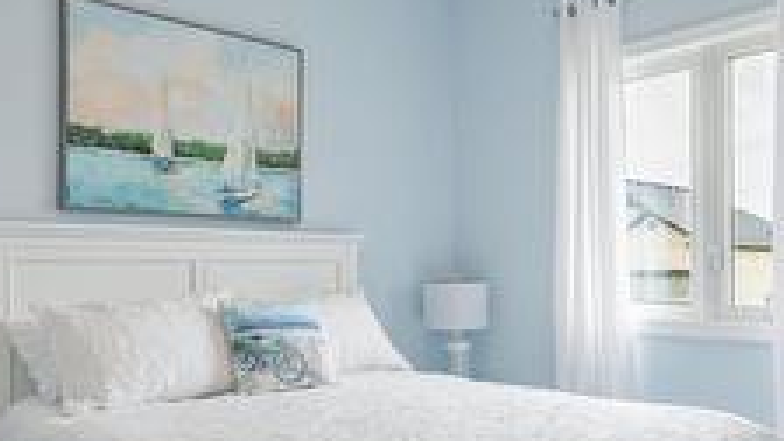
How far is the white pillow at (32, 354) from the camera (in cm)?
252.4
